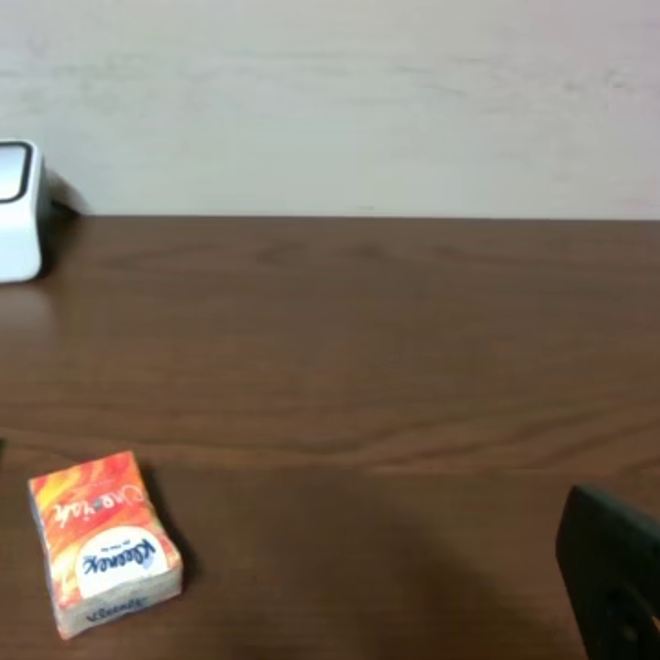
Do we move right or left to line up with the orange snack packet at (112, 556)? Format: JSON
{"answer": "left"}
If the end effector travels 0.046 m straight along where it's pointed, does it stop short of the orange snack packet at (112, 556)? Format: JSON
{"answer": true}
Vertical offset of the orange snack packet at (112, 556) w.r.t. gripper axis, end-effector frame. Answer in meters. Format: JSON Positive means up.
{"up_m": -0.11}
